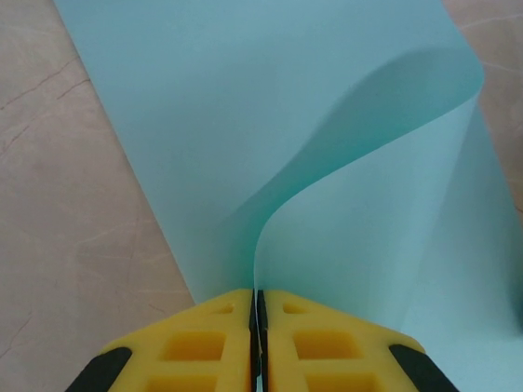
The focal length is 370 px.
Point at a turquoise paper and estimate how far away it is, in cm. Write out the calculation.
Location: (288, 88)
Edge pixels: (162, 225), (481, 77)
Apparent size = √((481 − 162)² + (225 − 77)²) = 352 px
Actual size ≈ 9.8 cm
Depth = focal length × actual size / apparent size = 370 × 9.8 / 352 = 10.3 cm
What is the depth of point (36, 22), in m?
0.083
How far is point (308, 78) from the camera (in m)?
0.095
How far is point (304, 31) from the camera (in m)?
0.094
